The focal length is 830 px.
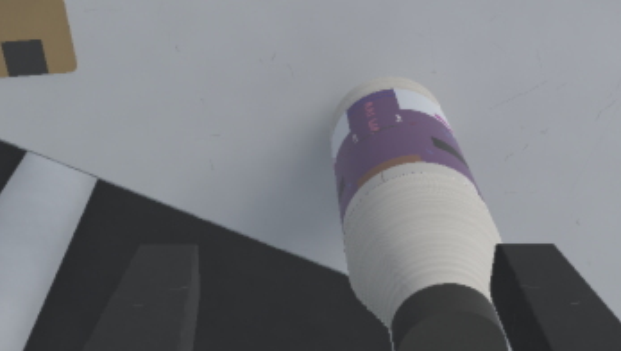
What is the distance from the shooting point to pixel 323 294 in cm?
108.8

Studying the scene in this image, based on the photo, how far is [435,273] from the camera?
0.23m

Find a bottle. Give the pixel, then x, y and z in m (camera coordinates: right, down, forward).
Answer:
(417, 237), at (0.031, 0.018, 0.242)

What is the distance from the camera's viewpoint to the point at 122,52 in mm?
339

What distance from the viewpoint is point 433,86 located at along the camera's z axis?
0.35 m

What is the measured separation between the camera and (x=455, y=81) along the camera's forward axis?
1.146 feet

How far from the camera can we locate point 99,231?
981 mm
